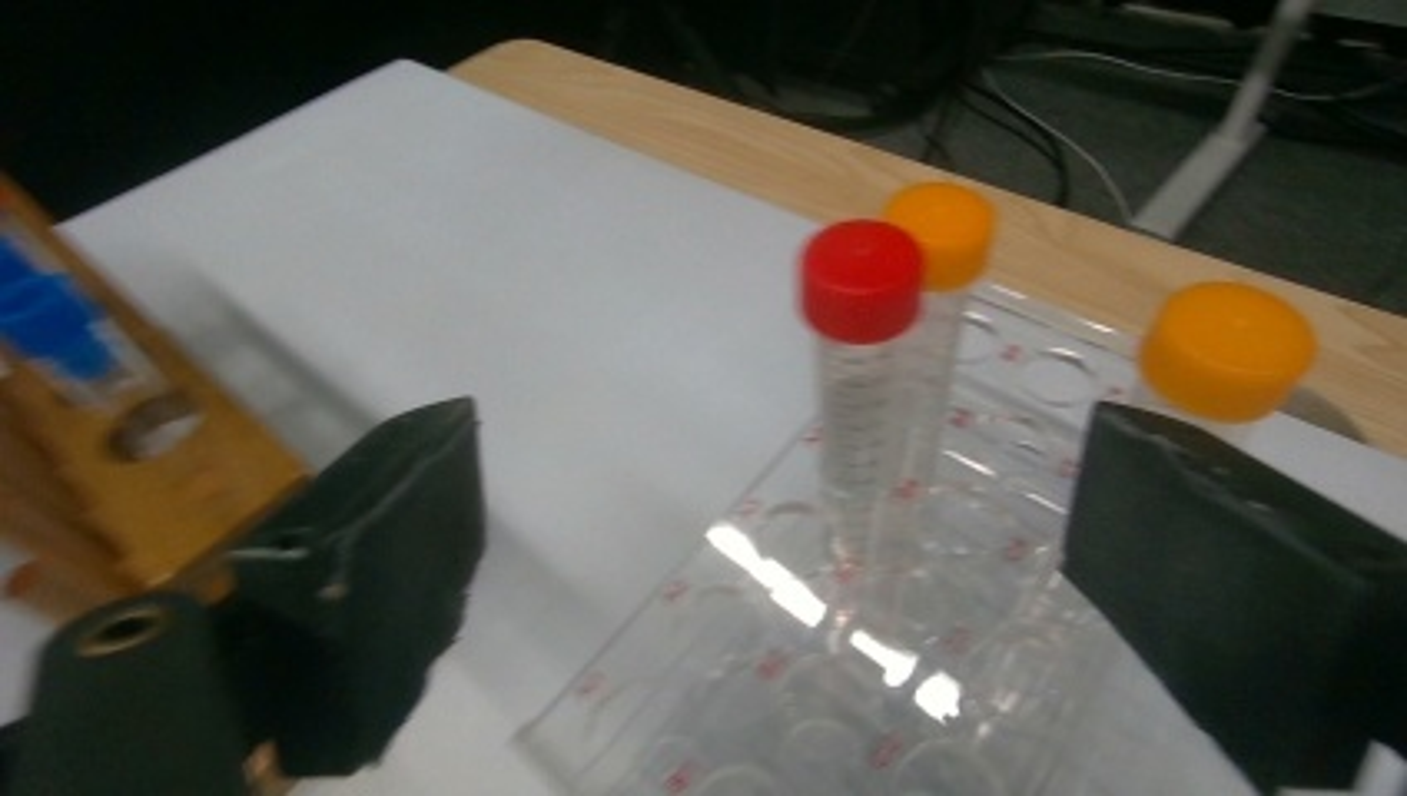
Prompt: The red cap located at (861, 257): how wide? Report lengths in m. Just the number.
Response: 0.02

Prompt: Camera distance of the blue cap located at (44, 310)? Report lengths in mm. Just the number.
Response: 146

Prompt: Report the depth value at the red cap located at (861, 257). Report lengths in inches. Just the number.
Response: 5

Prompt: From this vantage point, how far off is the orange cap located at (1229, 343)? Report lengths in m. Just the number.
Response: 0.11

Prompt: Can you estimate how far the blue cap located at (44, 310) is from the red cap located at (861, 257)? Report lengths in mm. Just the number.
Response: 163

